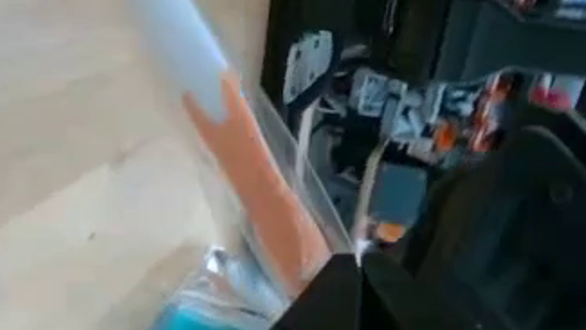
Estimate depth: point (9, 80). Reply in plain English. The estimated depth of point (9, 80) from the camera is 216 millimeters.
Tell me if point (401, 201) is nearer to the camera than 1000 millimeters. no
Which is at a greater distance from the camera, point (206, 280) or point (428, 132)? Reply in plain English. Of point (206, 280) and point (428, 132), the more remote from the camera is point (428, 132).
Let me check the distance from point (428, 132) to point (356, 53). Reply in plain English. Measured in 3D, the distance from point (428, 132) to point (356, 53) is 1711 millimeters.
